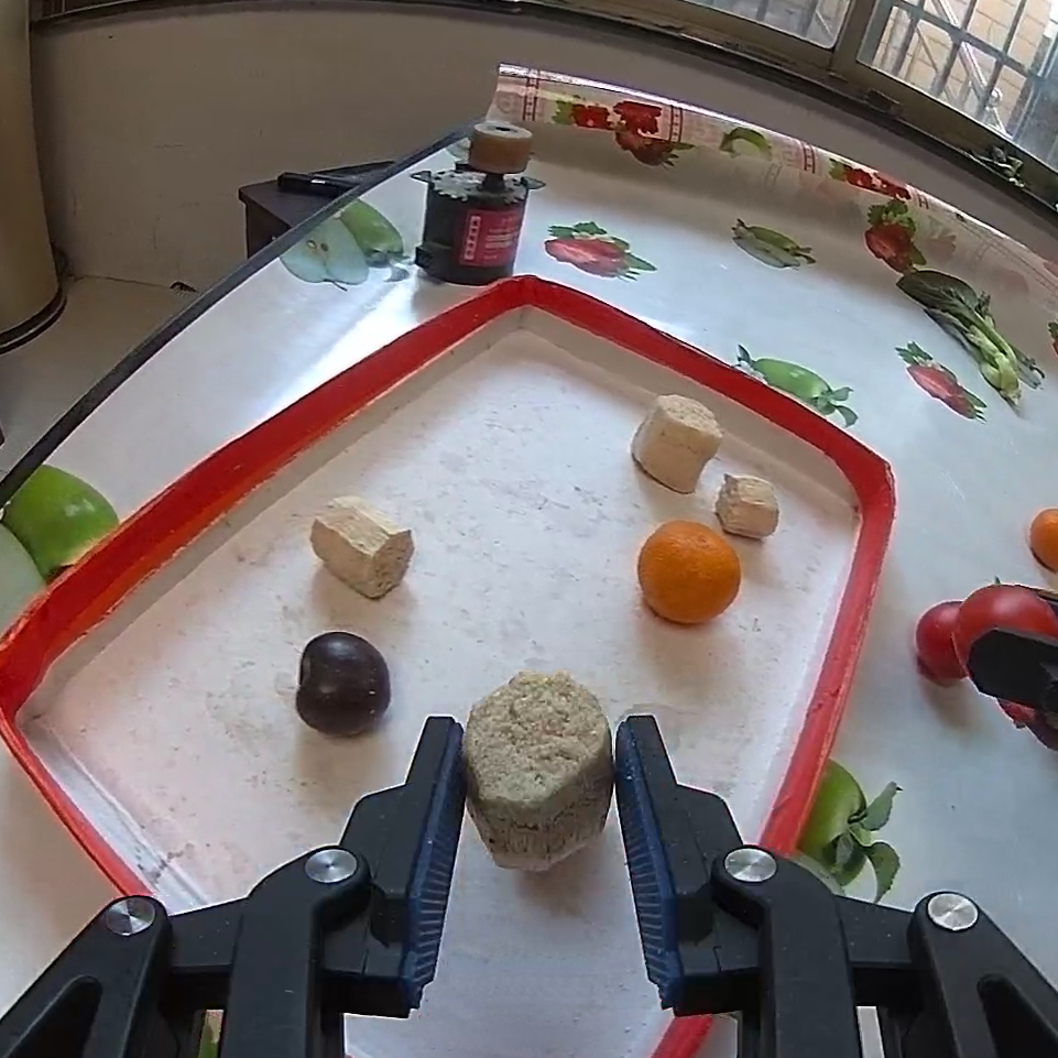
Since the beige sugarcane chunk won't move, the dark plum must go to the right in the image to meet it.
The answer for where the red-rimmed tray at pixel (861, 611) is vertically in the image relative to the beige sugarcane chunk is up.
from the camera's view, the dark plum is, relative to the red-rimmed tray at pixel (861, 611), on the left.
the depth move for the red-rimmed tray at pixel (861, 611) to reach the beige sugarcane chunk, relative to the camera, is closer
